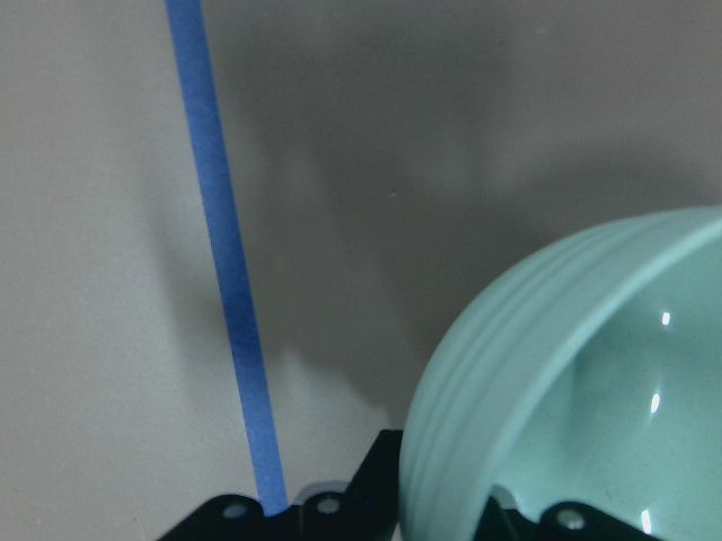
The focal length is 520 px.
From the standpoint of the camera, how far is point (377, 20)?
15.9 cm

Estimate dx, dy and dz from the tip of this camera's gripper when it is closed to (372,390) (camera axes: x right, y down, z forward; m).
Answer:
(-0.009, -0.015, 0.027)

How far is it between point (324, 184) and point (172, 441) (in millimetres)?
105

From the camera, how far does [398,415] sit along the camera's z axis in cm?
19.0

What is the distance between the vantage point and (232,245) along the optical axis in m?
0.17

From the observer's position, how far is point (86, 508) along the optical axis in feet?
0.61

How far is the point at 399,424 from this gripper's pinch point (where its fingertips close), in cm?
3.1

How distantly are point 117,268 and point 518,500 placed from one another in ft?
0.50

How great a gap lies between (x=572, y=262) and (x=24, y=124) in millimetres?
160

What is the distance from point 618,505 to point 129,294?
0.18 metres

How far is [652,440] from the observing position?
0.18 meters

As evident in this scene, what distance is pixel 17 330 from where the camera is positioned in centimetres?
17.1

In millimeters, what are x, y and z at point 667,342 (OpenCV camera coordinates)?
(100, 23, 172)

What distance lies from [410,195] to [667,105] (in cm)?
9.1

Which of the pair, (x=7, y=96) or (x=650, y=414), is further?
(x=650, y=414)

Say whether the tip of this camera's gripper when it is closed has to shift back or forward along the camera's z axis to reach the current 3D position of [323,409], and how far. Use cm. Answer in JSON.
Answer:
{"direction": "forward", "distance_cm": 2.7}

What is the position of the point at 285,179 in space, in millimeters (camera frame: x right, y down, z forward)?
(-25, -30, 168)

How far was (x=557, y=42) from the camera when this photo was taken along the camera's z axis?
0.17 metres

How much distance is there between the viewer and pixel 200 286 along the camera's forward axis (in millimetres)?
173

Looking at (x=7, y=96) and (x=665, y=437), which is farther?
(x=665, y=437)

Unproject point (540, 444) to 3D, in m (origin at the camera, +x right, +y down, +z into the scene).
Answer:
(0.060, 0.058, 0.176)

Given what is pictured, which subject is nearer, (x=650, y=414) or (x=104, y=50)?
(x=104, y=50)

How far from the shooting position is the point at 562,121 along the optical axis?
0.564 feet

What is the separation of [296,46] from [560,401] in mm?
143

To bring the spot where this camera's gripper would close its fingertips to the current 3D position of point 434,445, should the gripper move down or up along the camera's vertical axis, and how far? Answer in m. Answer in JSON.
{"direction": "up", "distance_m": 0.020}
